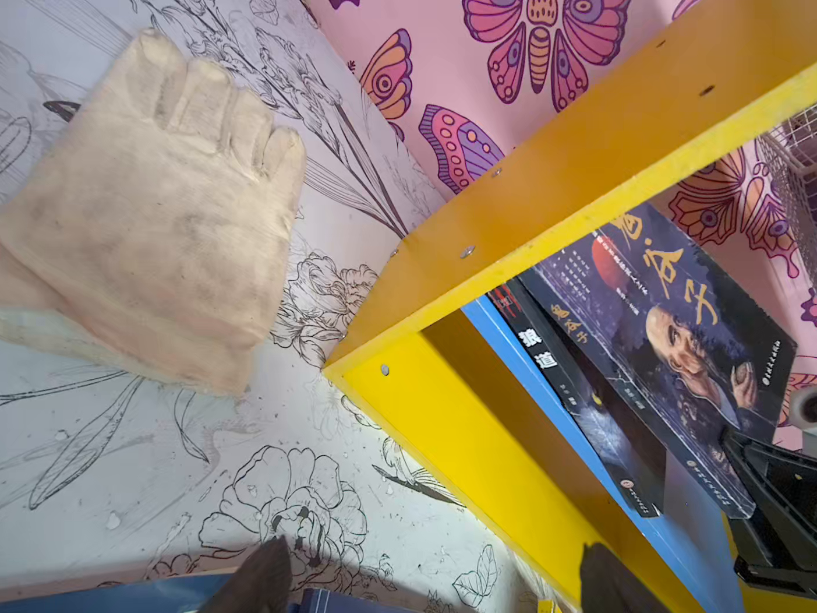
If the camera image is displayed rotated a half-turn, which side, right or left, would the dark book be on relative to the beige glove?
Left.
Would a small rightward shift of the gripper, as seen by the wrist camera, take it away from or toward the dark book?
Toward.
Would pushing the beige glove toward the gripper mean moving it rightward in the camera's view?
Yes.
